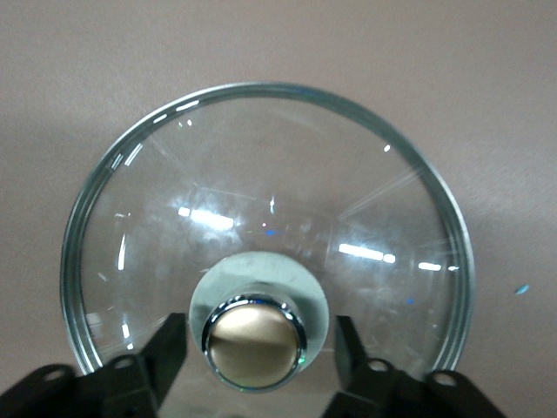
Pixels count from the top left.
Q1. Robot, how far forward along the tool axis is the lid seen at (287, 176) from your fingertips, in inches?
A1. 1.6 in

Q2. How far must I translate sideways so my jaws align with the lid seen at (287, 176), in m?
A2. Right by 0.014 m

